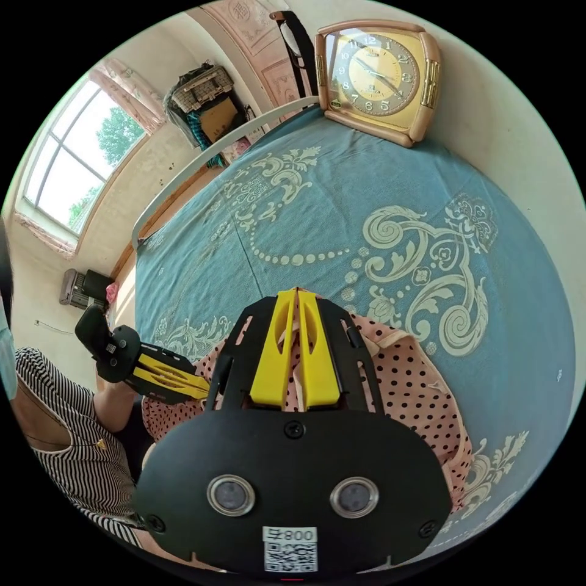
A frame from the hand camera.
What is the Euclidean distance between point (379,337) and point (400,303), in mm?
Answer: 48 mm
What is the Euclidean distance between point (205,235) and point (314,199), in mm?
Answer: 223 mm
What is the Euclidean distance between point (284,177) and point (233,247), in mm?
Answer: 166 mm
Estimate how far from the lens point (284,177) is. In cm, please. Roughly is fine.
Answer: 28 cm
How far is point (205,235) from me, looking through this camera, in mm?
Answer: 303 mm
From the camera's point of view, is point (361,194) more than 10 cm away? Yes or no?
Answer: yes
